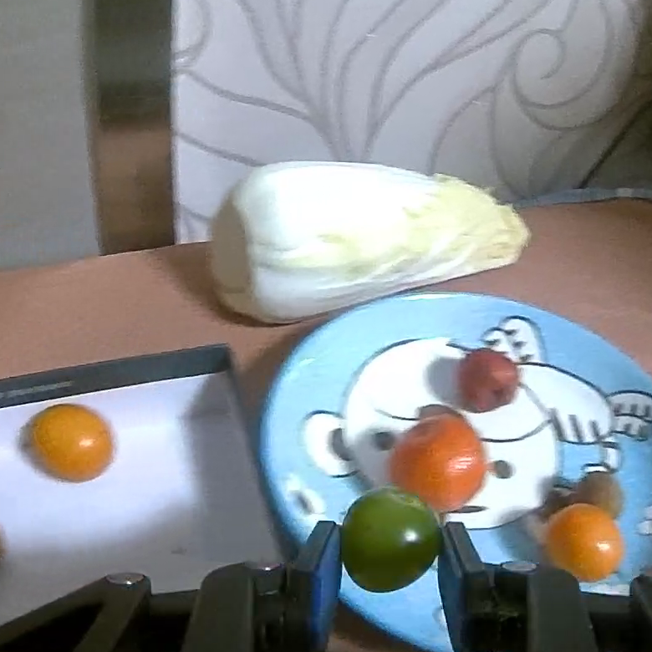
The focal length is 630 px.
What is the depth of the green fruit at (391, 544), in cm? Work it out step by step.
Real size ≈ 2.4 cm
Endpoints: (391, 488), (391, 592)
Size in pixels = 592 − 488 = 104 px
Depth = focal length × real size ÷ size in pixels = 630 × 2.4 ÷ 104 = 14.5 cm
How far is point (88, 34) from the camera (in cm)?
29.2
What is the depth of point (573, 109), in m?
0.52
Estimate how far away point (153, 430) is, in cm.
26.2
